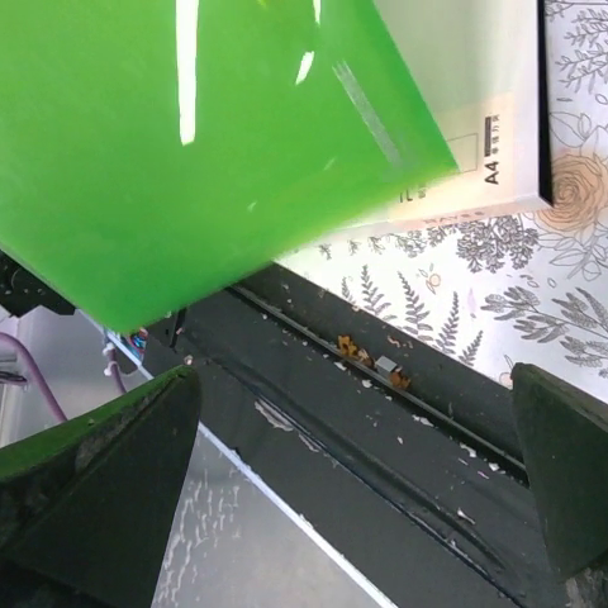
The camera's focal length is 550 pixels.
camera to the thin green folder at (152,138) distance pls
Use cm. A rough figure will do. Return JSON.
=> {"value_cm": 26}
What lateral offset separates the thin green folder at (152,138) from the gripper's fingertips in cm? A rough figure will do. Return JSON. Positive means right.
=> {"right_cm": -10}
